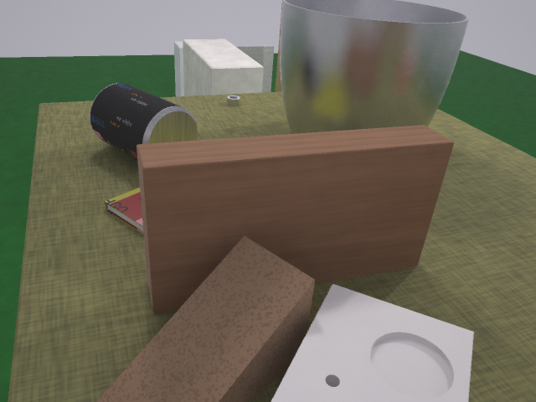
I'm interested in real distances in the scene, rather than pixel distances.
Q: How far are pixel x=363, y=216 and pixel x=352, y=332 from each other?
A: About 10 cm
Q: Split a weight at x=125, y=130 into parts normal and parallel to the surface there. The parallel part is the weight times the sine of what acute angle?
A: About 75°
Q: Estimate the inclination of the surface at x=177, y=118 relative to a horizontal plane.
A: About 90°
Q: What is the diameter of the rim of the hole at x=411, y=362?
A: About 4 cm
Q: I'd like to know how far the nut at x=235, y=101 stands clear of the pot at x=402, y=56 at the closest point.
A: About 10 cm
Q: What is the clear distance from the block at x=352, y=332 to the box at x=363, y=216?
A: About 4 cm
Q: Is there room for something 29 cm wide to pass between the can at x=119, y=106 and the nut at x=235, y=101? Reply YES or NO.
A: NO
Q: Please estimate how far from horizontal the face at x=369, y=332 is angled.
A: About 0°
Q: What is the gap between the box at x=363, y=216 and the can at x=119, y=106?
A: About 16 cm
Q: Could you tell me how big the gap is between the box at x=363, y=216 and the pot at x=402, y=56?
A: About 14 cm
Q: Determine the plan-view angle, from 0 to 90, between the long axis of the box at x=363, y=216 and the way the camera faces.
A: About 68°
